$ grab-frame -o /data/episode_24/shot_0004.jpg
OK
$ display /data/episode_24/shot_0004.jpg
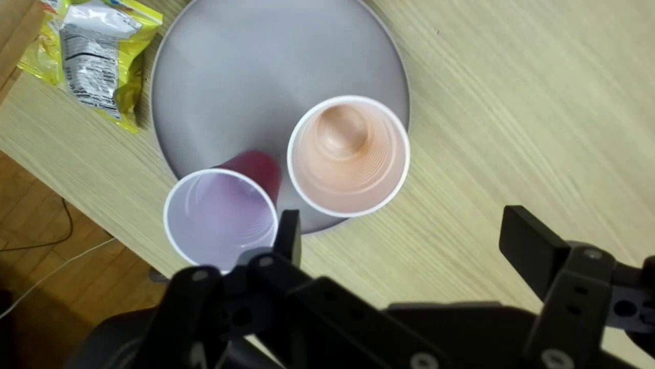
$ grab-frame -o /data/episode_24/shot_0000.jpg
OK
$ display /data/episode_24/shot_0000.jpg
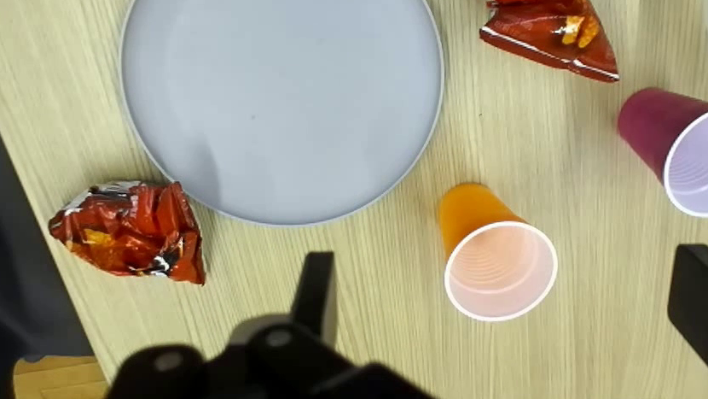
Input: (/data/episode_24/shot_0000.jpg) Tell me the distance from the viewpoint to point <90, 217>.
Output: 0.520 metres
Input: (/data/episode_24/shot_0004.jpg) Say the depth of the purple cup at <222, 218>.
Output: 0.345 metres
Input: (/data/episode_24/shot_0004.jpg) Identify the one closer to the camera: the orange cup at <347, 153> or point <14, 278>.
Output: The orange cup at <347, 153>
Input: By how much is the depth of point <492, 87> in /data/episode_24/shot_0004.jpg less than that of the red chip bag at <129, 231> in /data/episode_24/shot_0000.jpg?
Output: 0.141 metres
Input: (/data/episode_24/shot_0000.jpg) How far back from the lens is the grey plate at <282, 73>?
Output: 0.535 metres
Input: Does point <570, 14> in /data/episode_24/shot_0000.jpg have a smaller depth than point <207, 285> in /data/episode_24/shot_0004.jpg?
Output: No
